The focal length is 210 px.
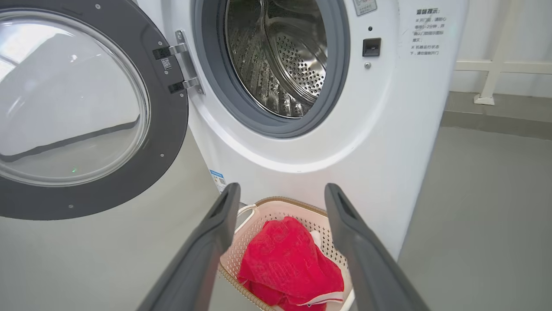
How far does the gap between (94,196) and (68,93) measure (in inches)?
8.23

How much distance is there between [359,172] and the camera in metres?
0.379

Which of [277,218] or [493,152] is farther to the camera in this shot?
[493,152]

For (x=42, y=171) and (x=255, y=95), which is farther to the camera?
(x=255, y=95)

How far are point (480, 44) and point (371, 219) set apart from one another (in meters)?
1.035

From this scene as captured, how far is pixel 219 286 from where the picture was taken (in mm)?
514

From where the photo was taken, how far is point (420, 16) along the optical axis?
0.234 meters

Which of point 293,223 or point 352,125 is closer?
point 352,125

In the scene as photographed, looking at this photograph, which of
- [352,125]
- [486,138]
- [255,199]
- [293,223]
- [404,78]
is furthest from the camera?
[486,138]

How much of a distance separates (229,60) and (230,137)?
18.5cm

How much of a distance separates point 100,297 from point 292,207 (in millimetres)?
585

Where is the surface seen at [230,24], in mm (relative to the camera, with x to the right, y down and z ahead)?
(-100, -287, 491)

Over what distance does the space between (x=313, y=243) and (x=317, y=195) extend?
10.6cm

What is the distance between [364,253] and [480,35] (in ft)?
4.245

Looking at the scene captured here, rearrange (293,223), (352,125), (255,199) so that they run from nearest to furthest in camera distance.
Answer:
1. (352,125)
2. (293,223)
3. (255,199)

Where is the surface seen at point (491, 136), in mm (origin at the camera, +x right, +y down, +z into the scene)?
(873, -78, 848)

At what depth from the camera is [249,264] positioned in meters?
0.448

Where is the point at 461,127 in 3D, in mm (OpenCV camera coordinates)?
(805, -124, 923)

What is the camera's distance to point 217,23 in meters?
0.465

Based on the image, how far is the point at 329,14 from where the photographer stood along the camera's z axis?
296 mm

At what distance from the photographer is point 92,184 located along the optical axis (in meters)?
0.436

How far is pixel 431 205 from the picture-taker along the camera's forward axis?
613mm

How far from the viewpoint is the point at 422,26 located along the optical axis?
23.7 centimetres
